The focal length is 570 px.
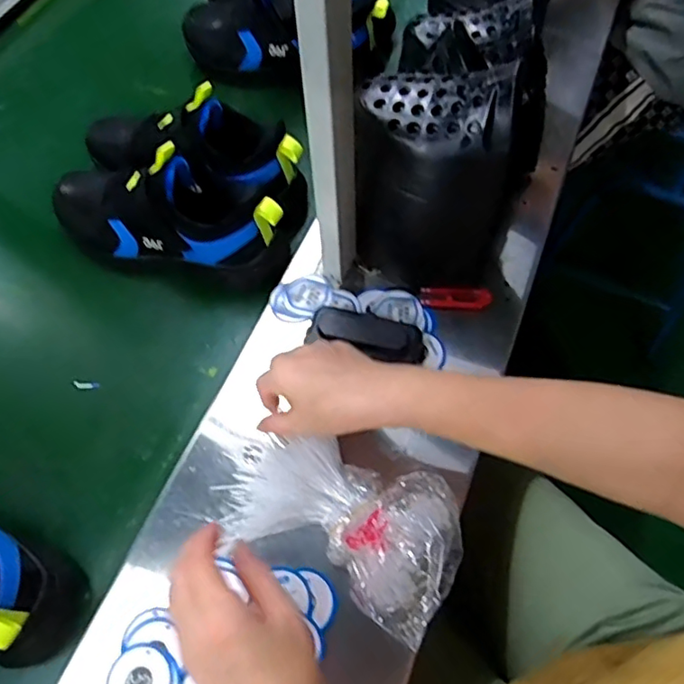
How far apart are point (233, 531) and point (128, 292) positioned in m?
0.291

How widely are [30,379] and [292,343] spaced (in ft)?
0.876

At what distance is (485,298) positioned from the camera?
1.823 feet

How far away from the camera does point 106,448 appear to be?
0.535 metres

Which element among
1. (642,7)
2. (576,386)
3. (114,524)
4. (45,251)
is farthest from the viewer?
(642,7)

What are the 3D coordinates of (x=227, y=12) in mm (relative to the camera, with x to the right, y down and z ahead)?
(-143, -412, 717)

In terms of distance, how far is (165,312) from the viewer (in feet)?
1.987

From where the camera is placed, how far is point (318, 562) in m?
0.452

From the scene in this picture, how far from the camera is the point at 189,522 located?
478 millimetres

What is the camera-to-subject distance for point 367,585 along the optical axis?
0.426 metres

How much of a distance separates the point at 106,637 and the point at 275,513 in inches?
6.16

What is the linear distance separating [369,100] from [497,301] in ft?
0.739

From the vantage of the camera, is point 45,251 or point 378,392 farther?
point 45,251

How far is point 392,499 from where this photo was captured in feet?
1.476

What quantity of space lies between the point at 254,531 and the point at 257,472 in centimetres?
4.8

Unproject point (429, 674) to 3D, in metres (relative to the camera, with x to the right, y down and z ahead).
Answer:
(0.080, 0.306, 0.527)

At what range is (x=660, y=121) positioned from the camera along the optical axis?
904 mm

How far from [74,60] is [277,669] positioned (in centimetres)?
78.3

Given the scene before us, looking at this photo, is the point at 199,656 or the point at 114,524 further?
the point at 114,524

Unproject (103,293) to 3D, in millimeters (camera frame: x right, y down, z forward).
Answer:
(-257, -52, 617)

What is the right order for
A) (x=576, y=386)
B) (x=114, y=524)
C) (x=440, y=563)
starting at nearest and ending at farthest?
(x=576, y=386), (x=440, y=563), (x=114, y=524)

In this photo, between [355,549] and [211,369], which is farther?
[211,369]

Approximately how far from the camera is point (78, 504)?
0.505 m
